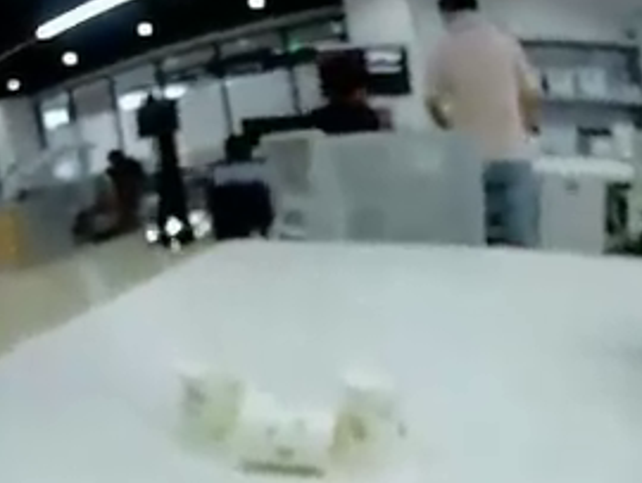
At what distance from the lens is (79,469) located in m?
0.408

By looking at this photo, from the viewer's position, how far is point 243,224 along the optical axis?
4.712 m

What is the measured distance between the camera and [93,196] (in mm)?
4999

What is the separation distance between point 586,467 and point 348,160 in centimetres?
98.5

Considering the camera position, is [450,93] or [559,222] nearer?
[450,93]

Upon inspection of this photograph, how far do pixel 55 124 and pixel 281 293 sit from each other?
521.3 centimetres

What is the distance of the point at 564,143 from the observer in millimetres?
4513

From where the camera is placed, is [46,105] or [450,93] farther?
[46,105]

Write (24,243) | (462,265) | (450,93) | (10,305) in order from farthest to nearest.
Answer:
(24,243)
(10,305)
(450,93)
(462,265)

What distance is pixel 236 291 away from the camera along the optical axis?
93.4cm

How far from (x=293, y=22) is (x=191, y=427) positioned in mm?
5508

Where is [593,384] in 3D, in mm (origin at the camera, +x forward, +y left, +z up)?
(521, -333, -147)

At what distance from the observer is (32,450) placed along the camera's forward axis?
0.435m

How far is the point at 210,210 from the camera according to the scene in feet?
15.923

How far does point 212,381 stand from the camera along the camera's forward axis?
428mm

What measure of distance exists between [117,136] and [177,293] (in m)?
4.923

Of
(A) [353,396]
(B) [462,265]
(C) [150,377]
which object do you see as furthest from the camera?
(B) [462,265]

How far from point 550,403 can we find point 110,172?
5.290 metres

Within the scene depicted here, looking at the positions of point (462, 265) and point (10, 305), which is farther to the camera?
point (10, 305)

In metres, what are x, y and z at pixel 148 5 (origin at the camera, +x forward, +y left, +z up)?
(5.103, 1.762, 2.757)

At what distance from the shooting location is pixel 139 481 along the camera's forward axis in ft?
1.298

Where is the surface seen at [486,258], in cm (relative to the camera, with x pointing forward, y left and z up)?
(103.6, -35.4, -2.5)

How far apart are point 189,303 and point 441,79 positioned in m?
2.000
